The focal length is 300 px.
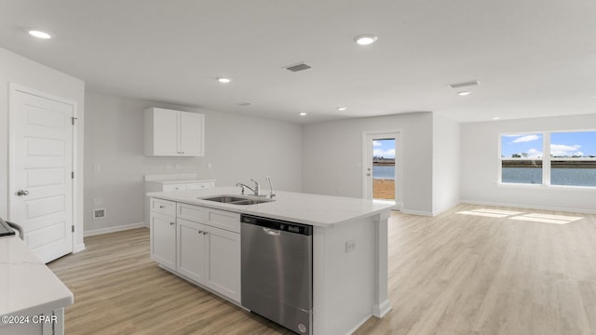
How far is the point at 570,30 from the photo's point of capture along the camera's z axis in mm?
2430

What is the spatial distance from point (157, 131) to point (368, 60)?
12.6ft

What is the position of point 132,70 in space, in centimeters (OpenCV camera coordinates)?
(-198, -116, 356)

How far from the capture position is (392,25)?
2.36 m

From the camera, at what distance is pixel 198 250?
2783 millimetres

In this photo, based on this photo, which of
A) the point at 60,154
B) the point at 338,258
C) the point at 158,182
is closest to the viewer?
the point at 338,258

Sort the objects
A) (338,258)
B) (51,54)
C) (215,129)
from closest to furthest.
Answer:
1. (338,258)
2. (51,54)
3. (215,129)

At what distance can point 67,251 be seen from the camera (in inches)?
150

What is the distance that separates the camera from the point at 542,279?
10.1ft

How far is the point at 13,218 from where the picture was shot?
10.0 feet

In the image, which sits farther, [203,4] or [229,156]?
[229,156]

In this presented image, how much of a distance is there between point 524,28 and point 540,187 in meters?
6.58

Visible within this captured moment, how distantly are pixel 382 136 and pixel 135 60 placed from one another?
5663mm

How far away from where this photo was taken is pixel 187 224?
2.90 m

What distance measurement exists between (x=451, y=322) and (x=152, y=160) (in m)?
5.20

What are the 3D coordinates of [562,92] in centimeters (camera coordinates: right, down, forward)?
(409, -116, 461)

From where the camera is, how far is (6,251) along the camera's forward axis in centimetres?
123

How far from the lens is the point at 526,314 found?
2391 millimetres

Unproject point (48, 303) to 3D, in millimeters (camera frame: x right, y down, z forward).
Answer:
(-698, 383, 834)

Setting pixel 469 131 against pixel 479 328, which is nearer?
pixel 479 328

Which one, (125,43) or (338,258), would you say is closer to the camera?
(338,258)

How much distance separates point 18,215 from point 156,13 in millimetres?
2653

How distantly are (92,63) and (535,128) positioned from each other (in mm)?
9103
